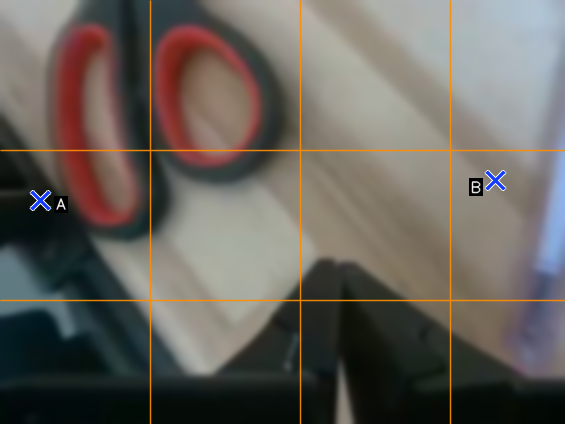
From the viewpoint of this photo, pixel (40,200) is 15 centimeters away.
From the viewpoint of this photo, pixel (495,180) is 11 centimeters away.
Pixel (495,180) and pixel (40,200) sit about 13 centimeters from each other.
